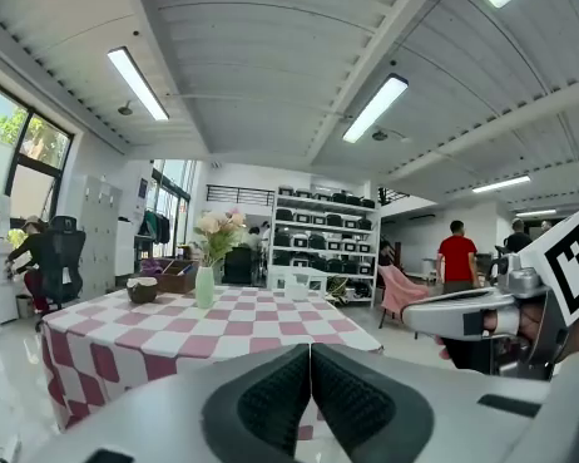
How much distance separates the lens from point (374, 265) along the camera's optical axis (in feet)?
11.078

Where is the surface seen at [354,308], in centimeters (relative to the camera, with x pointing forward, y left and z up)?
(313.6, -116.7, -138.8)

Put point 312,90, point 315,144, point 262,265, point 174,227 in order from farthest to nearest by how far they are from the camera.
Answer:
point 174,227 → point 262,265 → point 315,144 → point 312,90

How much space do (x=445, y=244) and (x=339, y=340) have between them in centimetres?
255.1

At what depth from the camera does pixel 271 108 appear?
2481mm

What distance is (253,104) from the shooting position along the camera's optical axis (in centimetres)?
241.2

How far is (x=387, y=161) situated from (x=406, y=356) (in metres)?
3.448

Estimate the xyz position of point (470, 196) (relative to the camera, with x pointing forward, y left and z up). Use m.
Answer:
(3.668, -4.635, 1.054)

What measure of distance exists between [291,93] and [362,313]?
343.3 centimetres

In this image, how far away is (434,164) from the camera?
3107 mm

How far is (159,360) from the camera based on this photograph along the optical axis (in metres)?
0.261

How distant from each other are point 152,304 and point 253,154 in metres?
3.607

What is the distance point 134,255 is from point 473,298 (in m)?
5.336

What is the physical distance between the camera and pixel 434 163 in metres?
2.812

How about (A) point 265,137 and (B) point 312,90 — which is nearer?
(B) point 312,90

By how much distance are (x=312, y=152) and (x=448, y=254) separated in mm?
2750

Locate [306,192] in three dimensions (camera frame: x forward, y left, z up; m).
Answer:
(3.373, -0.296, 0.701)

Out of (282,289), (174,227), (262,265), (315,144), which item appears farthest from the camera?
(174,227)

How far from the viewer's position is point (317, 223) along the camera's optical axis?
3.284 meters

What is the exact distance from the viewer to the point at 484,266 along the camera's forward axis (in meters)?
3.342

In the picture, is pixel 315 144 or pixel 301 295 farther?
pixel 315 144

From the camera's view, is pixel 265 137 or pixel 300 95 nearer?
pixel 300 95

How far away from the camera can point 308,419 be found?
28.4cm
